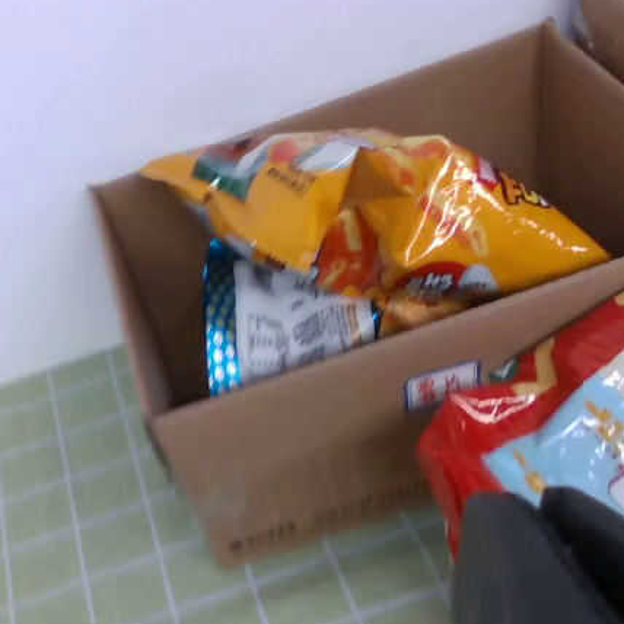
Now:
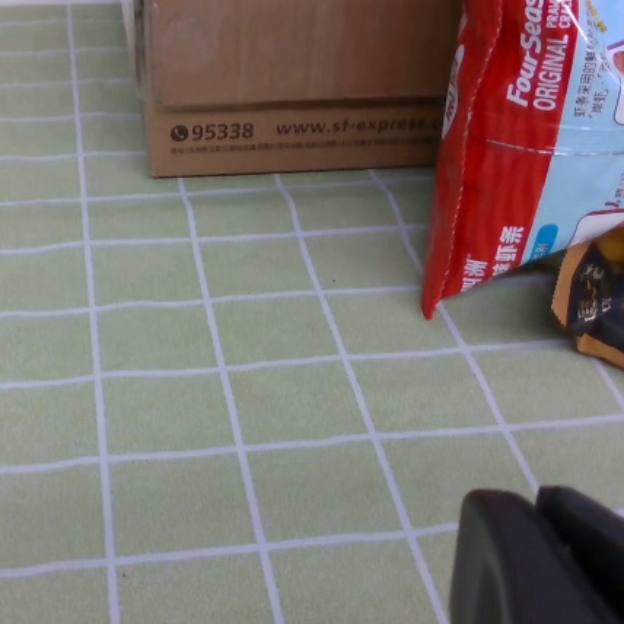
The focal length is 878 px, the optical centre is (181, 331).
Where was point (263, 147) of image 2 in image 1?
[306, 532]
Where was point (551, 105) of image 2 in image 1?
hidden
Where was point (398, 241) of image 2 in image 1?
[441, 603]
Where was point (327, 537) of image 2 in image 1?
out of view
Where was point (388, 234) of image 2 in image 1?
[430, 597]
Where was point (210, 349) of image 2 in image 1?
out of view
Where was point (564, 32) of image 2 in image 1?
hidden
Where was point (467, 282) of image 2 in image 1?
out of view
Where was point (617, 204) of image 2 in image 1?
hidden
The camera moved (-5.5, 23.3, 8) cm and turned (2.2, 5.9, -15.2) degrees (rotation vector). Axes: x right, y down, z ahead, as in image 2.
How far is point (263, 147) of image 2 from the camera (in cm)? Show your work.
In image 1: (306, 532)
Lens distortion: small
Corrected for the turn = (306, 532) rotated by (-2.2, -5.9, 15.2) degrees = (155, 580)
Disparity in y = 580 - 147 = 433 px
Pixels from centre = 580 - 331 = 249 px
Depth = (focal length * move down - pixels from centre * move ahead) / disparity = (878 * 23.3 - 249 * 8) / 433 = (20457.4 - 1992) / 433 = 18465.4 / 433 = 42.6 cm
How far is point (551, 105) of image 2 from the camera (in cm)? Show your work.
In image 1: hidden, so can't triangulate
Estimated depth: about 30.6 cm
